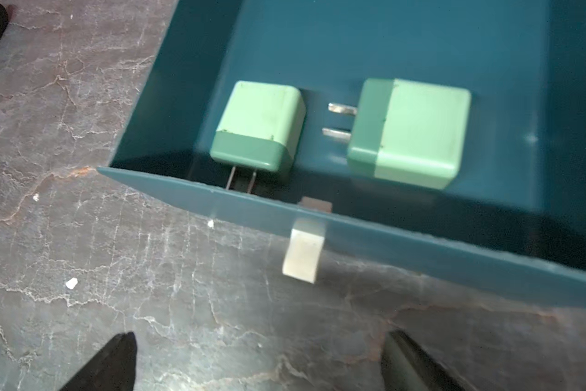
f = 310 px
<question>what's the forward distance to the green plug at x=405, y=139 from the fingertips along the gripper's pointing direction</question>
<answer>2.6 inches along the approach axis.</answer>
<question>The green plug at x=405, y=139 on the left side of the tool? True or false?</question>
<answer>False.</answer>
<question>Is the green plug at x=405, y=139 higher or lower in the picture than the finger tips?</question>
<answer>The green plug at x=405, y=139 is higher in the picture.</answer>
